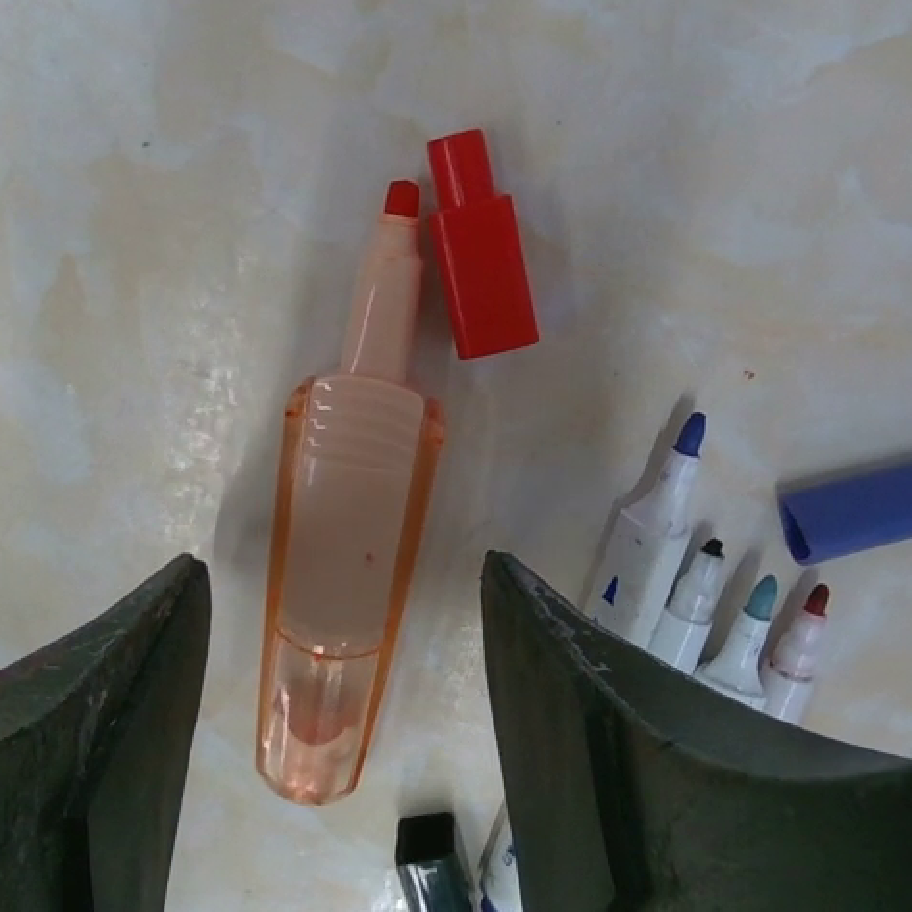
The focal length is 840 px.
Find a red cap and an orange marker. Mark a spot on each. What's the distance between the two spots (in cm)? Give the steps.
Red cap: at (472, 220), depth ≈ 12.7 cm
Orange marker: at (358, 422), depth ≈ 13.4 cm
Gap across the image ≈ 3.5 cm
Depth gap = 13.4 - 12.7 = 0.7 cm
Distance = sqrt(gap across the image^2 + depth gap^2) = sqrt(3.5^2 + 0.7^2) = 3.6 cm
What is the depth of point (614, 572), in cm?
14.8
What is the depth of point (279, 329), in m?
0.145
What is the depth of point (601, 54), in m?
0.128
